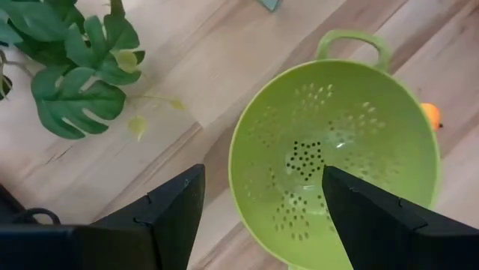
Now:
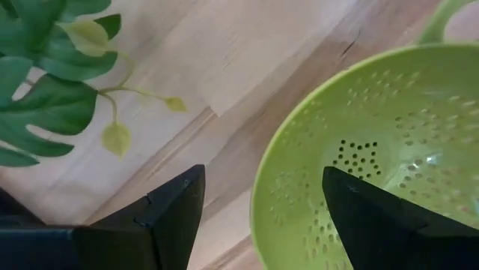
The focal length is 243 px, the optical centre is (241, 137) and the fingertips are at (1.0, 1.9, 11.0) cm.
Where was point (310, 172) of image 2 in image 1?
[275, 166]
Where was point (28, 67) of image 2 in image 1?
[90, 74]
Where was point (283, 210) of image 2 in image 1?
[256, 196]
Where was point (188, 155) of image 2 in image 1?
[180, 161]
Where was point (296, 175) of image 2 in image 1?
[263, 168]
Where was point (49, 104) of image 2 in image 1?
[97, 98]
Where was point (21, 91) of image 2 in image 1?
[85, 86]
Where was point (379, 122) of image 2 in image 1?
[318, 125]
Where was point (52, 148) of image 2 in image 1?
[94, 127]
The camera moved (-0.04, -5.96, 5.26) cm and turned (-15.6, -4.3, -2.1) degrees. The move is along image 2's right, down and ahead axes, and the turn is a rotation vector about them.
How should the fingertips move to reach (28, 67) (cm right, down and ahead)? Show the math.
In image 1: (90, 74)
Lens distortion: small
Corrected for the turn = (90, 74) rotated by (15.6, 4.3, 2.1) degrees = (102, -5)
Shift in x = 102 - 28 = 74 px
Pixels from centre = 102 - 241 = -139 px
Depth = (focal length · move right - pixels from centre · move ahead) / shift = (243 · (-0.04) - (-139) · 5.26) / 74 = (-9.72 - (-731.14)) / 74 = 721.42 / 74 = 9.7 cm
Right of the camera ≈ -8.7 cm
Down from the camera ≈ -2.8 cm
From the fingertips = (right, down, depth) - fingertips = (-8.7, -2.8, 9.7) - (1.0, 1.9, 11.0) = (-9.7, -4.7, -1.3) cm
Between the fingers? no
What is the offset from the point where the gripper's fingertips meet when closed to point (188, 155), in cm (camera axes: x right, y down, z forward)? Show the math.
In image 1: (180, 161)
Lens distortion: small
Corrected for the turn = (180, 161) rotated by (15.6, 4.3, 2.1) degrees = (199, 93)
Shift in y = 93 - 155 = -62 px
Pixels from centre = 93 - 137 = -44 px
Depth = (focal length · move down - pixels from centre · move ahead) / shift = (243 · (-5.96) - (-44) · 5.26) / (-62) = (-1448.28 - (-231.44)) / (-62) = -1216.84 / (-62) = 19.6 cm
Right of the camera = (x - centre x) · depth / focal length = (188 - 241) · 19.6 / 243 = -4.3 cm
Down from the camera = (y - centre y) · depth / focal length = (155 - 137) · 19.6 / 243 = 1.5 cm
From the fingertips = (right, down, depth) - fingertips = (-4.3, 1.5, 19.6) - (1.0, 1.9, 11.0) = (-5.3, -0.4, 8.6) cm
Between the fingers? no
